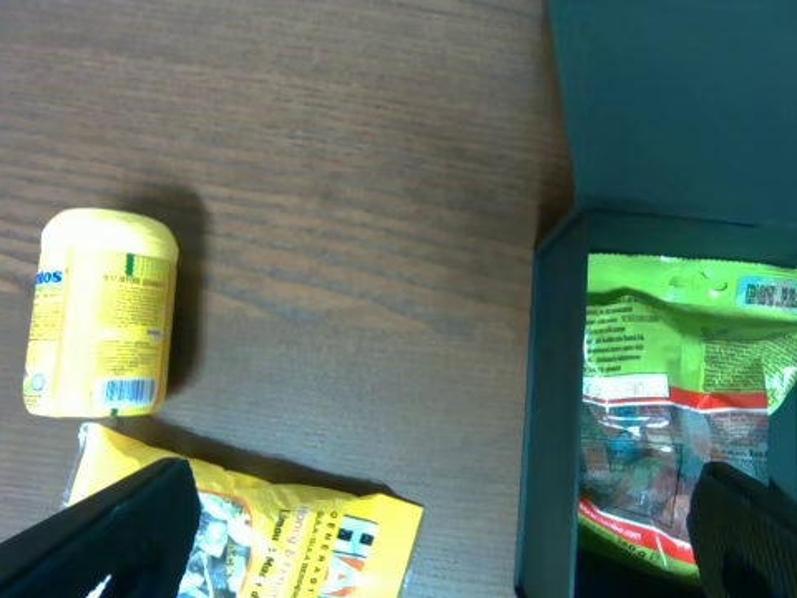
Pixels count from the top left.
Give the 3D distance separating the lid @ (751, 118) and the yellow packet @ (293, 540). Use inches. 11.8 inches
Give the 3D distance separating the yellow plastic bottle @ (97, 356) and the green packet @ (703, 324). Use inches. 11.0 inches
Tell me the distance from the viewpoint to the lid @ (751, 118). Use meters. 0.264 meters
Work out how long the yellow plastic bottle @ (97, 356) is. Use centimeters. 9.0 centimeters
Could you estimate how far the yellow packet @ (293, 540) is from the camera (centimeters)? 25.0 centimeters
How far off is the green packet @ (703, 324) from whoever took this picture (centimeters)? 26.3 centimeters
